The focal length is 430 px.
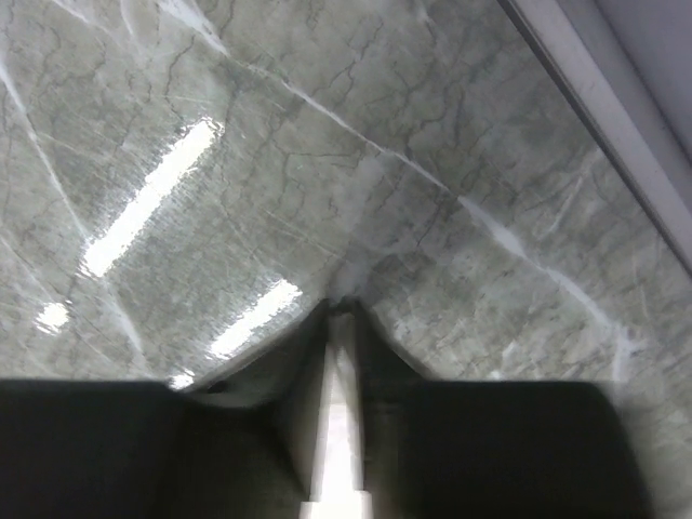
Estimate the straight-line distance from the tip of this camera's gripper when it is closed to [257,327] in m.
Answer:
0.03

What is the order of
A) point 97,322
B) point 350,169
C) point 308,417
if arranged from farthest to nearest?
point 97,322 > point 350,169 > point 308,417

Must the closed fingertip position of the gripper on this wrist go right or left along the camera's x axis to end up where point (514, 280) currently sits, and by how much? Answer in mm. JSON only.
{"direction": "right", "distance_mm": 62}

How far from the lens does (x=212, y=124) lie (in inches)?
4.74

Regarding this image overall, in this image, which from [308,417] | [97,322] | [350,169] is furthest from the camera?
[97,322]

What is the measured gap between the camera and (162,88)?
0.378ft

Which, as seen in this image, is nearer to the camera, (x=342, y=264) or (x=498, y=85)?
(x=498, y=85)

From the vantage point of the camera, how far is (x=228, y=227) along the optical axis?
13.6cm

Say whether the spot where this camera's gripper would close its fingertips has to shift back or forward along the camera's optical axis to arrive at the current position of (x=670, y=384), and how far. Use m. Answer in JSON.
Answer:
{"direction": "forward", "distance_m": 0.029}

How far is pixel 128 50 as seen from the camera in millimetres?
110

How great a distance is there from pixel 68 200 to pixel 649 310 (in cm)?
20.5

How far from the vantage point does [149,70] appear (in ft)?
0.37

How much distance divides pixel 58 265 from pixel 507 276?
6.02 inches

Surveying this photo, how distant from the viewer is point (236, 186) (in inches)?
5.10

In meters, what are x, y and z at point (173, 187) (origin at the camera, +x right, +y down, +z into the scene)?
(-0.055, -0.021, 0.129)

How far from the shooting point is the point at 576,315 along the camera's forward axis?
0.519ft

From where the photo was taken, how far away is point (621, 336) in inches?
6.46

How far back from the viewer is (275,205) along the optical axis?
5.24 inches

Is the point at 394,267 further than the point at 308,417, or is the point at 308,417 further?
the point at 394,267

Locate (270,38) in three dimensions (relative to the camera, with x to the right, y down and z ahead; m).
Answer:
(-0.022, -0.057, 0.110)

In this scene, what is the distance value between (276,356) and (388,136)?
0.07m

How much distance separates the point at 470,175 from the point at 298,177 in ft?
0.17

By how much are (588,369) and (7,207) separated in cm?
21.7

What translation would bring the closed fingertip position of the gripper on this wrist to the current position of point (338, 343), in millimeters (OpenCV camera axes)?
(-1, 14, 12)

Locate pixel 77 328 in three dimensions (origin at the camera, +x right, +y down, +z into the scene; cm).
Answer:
(-10.2, 2.6, 15.4)

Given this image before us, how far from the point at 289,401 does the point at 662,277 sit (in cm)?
14.5

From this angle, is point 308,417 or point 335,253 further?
point 335,253
